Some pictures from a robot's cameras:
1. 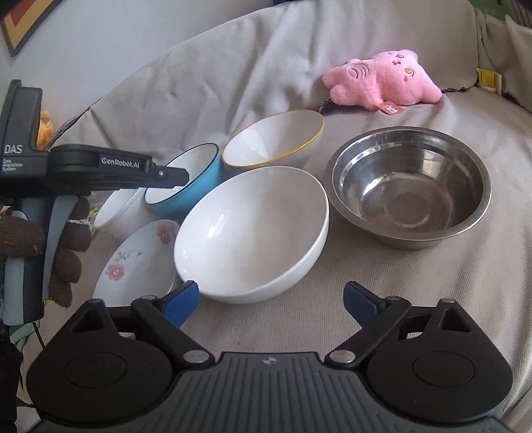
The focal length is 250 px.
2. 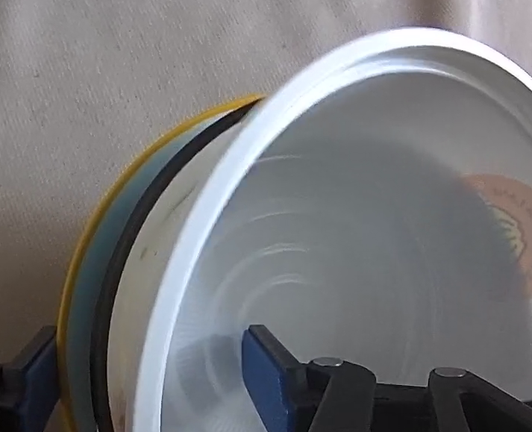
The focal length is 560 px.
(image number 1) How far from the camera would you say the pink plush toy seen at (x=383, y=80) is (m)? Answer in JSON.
{"value_m": 0.386}

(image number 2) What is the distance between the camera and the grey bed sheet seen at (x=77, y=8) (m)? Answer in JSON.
{"value_m": 0.226}

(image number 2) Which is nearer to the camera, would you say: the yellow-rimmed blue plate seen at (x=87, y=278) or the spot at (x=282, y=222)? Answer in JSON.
{"value": "yellow-rimmed blue plate seen at (x=87, y=278)"}

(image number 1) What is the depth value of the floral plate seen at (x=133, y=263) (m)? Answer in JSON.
{"value_m": 0.342}

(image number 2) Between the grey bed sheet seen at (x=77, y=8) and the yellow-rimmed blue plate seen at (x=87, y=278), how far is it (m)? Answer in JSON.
{"value_m": 0.154}

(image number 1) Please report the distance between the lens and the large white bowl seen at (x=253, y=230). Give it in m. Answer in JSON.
{"value_m": 0.281}

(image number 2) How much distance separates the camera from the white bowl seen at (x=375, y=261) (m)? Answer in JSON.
{"value_m": 0.165}

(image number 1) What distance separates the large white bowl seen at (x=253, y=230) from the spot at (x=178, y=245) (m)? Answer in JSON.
{"value_m": 0.086}

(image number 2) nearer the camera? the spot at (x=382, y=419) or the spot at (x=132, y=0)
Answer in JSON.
{"value": "spot at (x=382, y=419)"}

